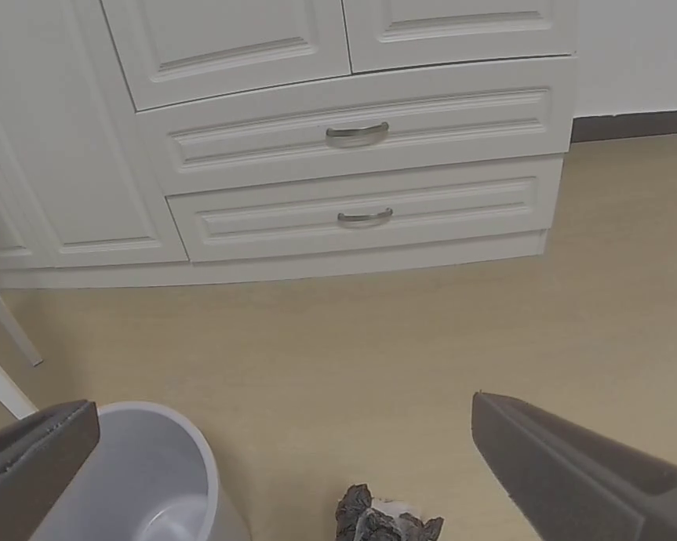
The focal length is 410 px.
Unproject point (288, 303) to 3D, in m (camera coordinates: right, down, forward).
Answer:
(-0.106, 0.071, 0.875)

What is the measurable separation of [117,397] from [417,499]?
0.56 meters

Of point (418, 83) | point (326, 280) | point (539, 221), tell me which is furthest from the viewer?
point (326, 280)

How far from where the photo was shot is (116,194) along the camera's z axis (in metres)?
0.76

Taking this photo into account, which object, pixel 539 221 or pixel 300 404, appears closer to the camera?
pixel 300 404

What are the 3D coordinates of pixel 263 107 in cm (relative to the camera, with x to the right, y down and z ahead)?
(-12.4, -27.3, 64.2)

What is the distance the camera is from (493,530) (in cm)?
50.1

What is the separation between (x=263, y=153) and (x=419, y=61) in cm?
31.3

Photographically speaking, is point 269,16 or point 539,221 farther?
point 539,221

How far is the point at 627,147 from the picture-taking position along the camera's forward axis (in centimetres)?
119.5

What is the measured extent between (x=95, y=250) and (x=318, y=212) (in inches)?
21.56

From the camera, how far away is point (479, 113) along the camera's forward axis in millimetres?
652

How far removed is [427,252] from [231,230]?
16.53 inches

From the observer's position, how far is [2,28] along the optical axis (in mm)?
508

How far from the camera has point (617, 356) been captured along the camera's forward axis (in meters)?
0.67

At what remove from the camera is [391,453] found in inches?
23.91

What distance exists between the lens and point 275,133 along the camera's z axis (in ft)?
2.21

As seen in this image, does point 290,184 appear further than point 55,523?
Yes

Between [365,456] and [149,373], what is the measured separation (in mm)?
443

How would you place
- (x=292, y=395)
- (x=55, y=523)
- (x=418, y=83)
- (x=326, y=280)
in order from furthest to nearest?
(x=326, y=280), (x=292, y=395), (x=418, y=83), (x=55, y=523)

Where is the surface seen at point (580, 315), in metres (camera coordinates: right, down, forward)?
(0.471, 0.098, 0.750)

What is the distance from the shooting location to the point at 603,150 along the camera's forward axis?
120.1 centimetres

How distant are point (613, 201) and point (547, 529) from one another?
46.55 inches
